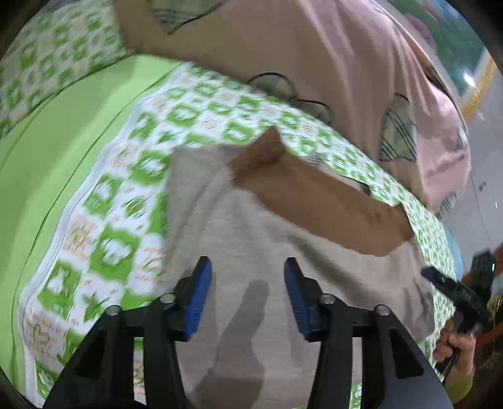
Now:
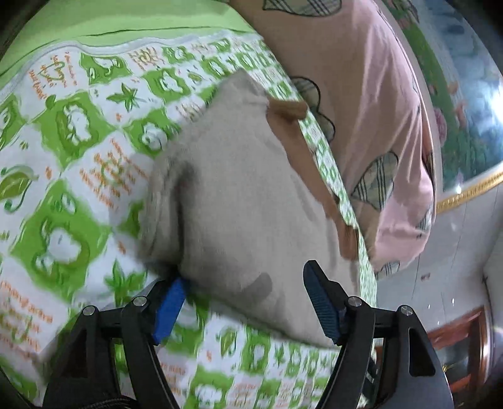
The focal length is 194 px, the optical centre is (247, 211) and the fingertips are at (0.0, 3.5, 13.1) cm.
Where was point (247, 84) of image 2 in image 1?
[196, 161]
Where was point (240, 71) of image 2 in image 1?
[179, 153]
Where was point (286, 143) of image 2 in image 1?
[277, 190]
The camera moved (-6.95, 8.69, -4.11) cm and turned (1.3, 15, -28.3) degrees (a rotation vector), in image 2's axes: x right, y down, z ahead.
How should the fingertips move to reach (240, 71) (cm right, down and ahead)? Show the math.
In image 1: (179, 153)
Lens distortion: large, but it has little effect on this depth
With the camera's turn undone = (179, 153) rotated by (-1.3, -15, 28.3) degrees = (159, 110)
Shift in x = 159 - 240 = -81 px
Pixels from centre = 159 - 247 = -88 px
Depth = (focal length × move right - pixels from centre × move ahead) / shift = (194 × (-6.95) - (-88) × (-4.11)) / (-81) = (-1348.3 - 361.68) / (-81) = -1709.98 / (-81) = 21.1 cm
Right of the camera ≈ -1.0 cm
Down from the camera ≈ -18.6 cm
Offset = (right, down, depth) - fingertips = (-1.0, -18.6, 21.1) - (0.0, 3.5, 13.1) = (-1.0, -22.1, 8.0) cm
Would closing now pinch that exact spot? no
